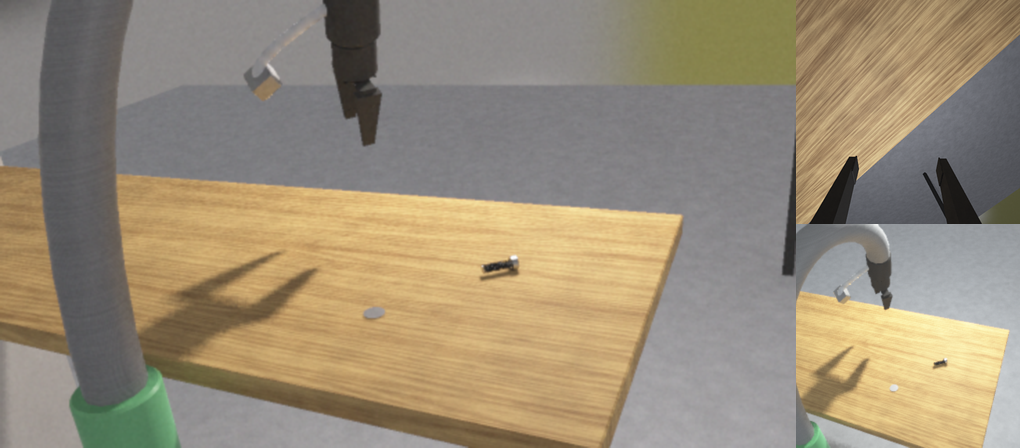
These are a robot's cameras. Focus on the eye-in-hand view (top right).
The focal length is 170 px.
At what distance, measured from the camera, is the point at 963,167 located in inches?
91.33

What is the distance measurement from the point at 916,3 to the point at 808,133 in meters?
0.247

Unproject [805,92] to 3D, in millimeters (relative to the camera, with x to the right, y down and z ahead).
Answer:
(-141, -27, 231)

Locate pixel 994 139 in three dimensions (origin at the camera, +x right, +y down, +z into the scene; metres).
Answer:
(1.049, 0.340, 2.198)

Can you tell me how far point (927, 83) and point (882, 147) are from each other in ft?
0.508

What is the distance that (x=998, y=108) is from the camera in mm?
1870

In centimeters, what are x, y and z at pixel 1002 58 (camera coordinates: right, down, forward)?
(78.6, -44.8, 149.7)

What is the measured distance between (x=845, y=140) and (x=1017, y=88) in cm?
193.4

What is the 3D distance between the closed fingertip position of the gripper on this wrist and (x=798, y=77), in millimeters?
176

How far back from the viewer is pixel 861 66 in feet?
0.789

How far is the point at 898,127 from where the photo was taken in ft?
1.084

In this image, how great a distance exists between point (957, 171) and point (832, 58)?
94.40 inches

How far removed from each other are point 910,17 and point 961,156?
2131mm

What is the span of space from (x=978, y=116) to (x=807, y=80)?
5.955ft

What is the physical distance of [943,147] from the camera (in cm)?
190.1

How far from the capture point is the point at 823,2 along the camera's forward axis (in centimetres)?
18.6

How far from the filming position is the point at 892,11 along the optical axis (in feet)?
0.712

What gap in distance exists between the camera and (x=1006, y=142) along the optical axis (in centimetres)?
234.7

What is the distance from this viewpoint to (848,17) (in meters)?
0.202
